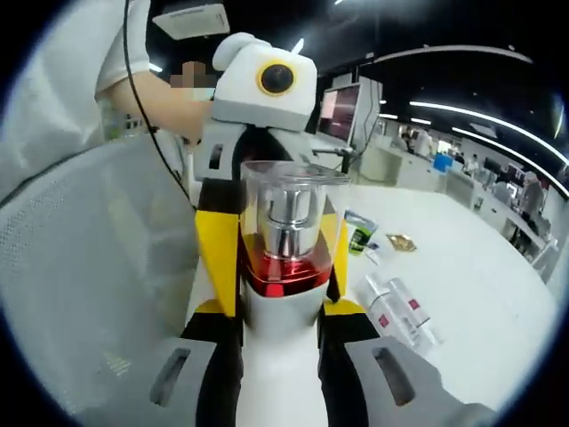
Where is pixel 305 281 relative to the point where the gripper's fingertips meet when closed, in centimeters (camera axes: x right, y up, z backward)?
(-0.2, 2.8, 5.4)

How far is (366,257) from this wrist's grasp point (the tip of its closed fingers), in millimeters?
223

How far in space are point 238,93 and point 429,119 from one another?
5.810 m

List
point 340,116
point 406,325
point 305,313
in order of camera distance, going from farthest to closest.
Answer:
point 340,116 → point 406,325 → point 305,313

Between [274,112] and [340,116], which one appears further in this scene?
[340,116]

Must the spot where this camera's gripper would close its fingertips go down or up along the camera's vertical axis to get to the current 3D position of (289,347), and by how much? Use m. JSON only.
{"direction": "down", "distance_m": 0.018}

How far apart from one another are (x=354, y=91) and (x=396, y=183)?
2.735 meters

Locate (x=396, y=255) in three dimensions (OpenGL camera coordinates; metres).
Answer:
(0.220, -0.079, -0.308)

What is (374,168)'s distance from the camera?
3261 mm

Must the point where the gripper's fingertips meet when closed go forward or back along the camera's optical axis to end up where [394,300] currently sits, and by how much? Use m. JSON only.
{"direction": "forward", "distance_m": 0.056}

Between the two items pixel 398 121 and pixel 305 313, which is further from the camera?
pixel 398 121

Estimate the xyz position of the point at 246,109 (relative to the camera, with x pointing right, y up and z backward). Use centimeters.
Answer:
(-2.5, 7.5, -11.9)

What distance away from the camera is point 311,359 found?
0.484ft

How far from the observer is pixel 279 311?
3.01 inches

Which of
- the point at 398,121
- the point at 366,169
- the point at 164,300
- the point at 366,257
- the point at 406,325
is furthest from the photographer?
the point at 398,121

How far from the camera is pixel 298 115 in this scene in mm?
131

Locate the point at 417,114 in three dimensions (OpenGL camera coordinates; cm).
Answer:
(369.6, 272.3, -359.1)

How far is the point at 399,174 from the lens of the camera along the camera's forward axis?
260.1cm

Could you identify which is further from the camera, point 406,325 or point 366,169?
point 366,169

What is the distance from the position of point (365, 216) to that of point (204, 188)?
43.7cm

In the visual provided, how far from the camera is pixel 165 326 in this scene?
16.3 centimetres

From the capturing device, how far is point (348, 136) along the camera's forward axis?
1.895 ft

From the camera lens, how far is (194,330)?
0.212 feet

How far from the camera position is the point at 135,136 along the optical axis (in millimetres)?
212

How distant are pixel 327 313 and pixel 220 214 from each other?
2.86 inches

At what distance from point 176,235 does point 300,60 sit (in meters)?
0.323

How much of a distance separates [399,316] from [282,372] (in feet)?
0.466
